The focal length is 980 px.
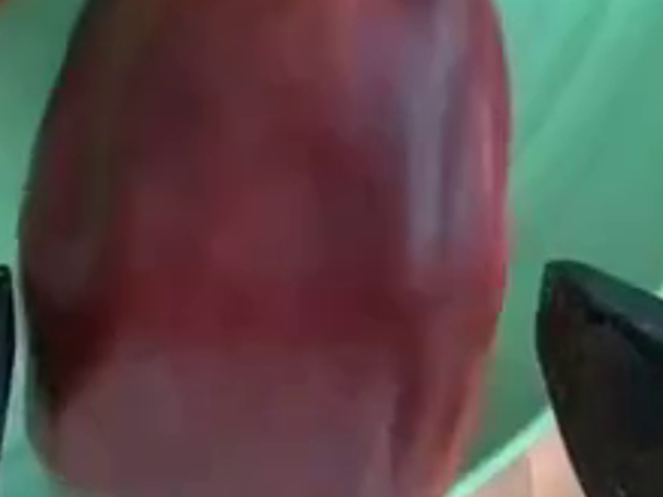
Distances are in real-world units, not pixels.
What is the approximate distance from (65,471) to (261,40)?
55 mm

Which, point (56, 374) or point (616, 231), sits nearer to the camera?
point (56, 374)

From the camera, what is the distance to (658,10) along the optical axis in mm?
150

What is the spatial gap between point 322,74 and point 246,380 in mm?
32

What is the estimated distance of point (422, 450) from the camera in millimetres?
109

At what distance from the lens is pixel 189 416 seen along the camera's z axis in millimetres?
105

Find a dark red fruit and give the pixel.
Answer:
(270,219)

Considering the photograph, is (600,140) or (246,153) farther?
(600,140)

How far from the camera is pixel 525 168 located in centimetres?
15.6

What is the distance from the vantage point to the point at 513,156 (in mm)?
156

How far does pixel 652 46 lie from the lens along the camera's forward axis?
0.151 metres

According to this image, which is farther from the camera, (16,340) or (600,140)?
(600,140)

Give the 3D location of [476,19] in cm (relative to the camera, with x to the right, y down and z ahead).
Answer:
(1.4, -2.3, 9.9)

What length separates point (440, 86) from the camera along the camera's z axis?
0.095 m

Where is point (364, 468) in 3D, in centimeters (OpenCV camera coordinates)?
(0.3, 2.3, 10.8)

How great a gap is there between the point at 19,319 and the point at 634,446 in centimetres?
6.4

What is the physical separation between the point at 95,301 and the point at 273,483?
28 mm

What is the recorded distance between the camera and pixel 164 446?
0.108 metres
